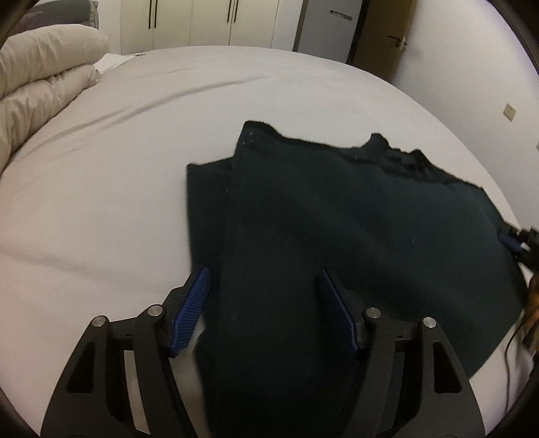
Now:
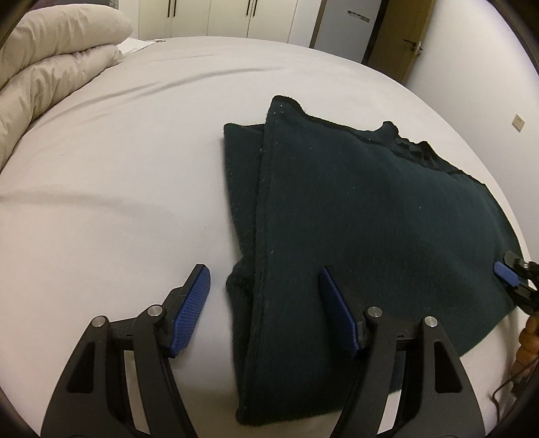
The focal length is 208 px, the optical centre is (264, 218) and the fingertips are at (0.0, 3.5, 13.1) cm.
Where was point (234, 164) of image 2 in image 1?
[196, 215]
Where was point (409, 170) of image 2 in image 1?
[401, 191]
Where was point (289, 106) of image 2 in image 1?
[261, 132]
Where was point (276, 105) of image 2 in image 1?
[246, 133]
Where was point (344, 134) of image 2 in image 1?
[328, 155]
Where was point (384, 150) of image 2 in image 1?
[373, 169]
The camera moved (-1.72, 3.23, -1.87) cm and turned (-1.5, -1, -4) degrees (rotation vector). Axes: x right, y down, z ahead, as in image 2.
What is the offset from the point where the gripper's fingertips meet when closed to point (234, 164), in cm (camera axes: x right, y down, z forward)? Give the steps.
Same point in image 1: (196, 215)
Lens distortion: small
Corrected for the turn = (196, 215) rotated by (1.5, 1, 4) degrees = (200, 205)
Disparity in y = 205 - 164 = 41 px
Pixels from centre = 205 - 218 = -13 px
Depth = (focal length · move down - pixels from centre · move ahead) / disparity = (208 · 3.23 - (-13) · (-1.87)) / 41 = (671.84 - 24.31) / 41 = 647.53 / 41 = 15.8 cm
Right of the camera = (x - centre x) · depth / focal length = (234 - 264) · 15.8 / 208 = -2.3 cm
Down from the camera = (y - centre y) · depth / focal length = (164 - 218) · 15.8 / 208 = -4.1 cm
Offset = (right, down, depth) - fingertips = (-2.3, -4.1, 15.8) - (0.0, 3.5, 13.1) = (-2.3, -7.6, 2.7) cm
Is that point where the fingertips would close? no
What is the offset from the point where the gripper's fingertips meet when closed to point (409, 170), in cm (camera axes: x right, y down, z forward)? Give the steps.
Same point in image 1: (401, 191)
Lens distortion: too large to triangulate
Estimated depth ≈ 19.4 cm
Right of the camera ≈ 16.9 cm
Down from the camera ≈ -5.6 cm
Offset = (right, down, depth) - fingertips = (16.9, -5.6, 19.4) - (0.0, 3.5, 13.1) = (16.9, -9.1, 6.3) cm
Is that point where the fingertips would close? no
